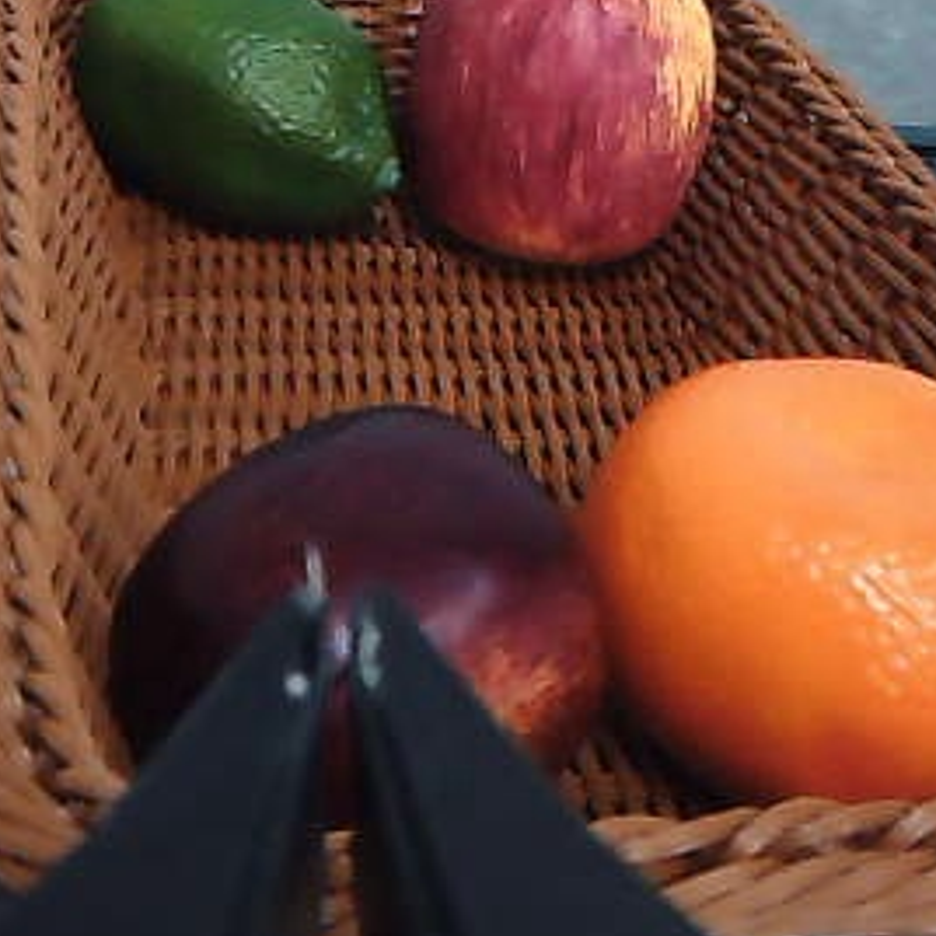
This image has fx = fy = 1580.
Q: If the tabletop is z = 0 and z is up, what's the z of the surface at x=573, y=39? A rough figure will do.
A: About 75 mm.
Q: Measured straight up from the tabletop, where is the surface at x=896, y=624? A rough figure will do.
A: About 64 mm.
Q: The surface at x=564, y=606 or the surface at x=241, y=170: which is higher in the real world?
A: The surface at x=564, y=606.
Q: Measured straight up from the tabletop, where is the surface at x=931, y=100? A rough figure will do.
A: About 0 mm.
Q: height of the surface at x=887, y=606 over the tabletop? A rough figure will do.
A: About 65 mm.
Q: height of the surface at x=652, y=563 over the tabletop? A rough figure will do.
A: About 56 mm.
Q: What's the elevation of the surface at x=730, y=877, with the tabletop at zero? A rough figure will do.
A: About 65 mm.
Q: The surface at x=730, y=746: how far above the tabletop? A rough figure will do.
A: About 40 mm.
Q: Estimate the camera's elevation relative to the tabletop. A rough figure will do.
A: About 210 mm.
